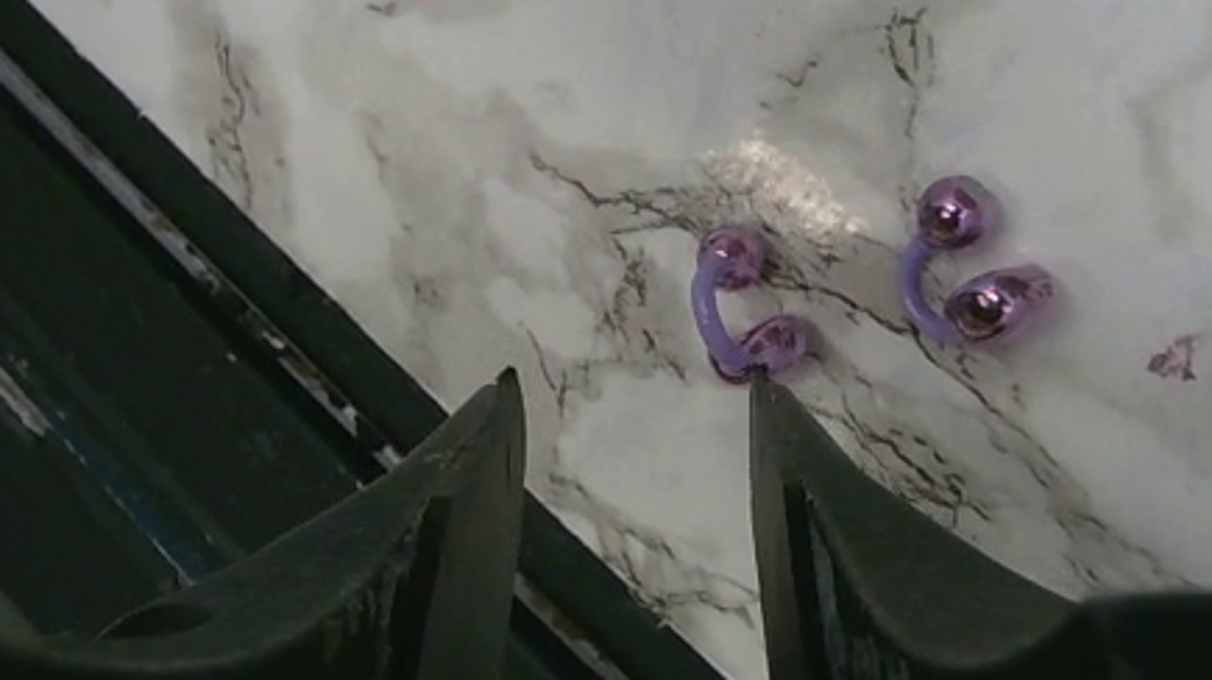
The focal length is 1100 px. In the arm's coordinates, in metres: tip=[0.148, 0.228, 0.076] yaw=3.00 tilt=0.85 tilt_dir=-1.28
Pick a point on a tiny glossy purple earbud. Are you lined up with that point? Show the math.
Tiny glossy purple earbud: at (736, 255)
Spot straight below the gripper: (773, 337)
Gap right in the picture ≈ -0.008 m
Gap up in the picture ≈ 0.014 m
Picture right, in the arm's axes = (cos(yaw), sin(yaw)) = (cos(3.00), sin(3.00)) = (-0.990, 0.141)
Picture up, in the arm's axes = (-sin(yaw), cos(yaw)) = (-0.141, -0.990)
Move = gap right · picture right + gap up · picture up = -0.008 · (-0.990, 0.141) + 0.014 · (-0.141, -0.990) = (0.006, -0.015) m
Goal = tip + move = (0.148, 0.228) + (0.006, -0.015) = (0.154, 0.213) m
Distance to move = √(0.006² + (-0.015)²) = 0.016 m
Lined up (within 0.02 m)? 0.016 < 0.02, so yes
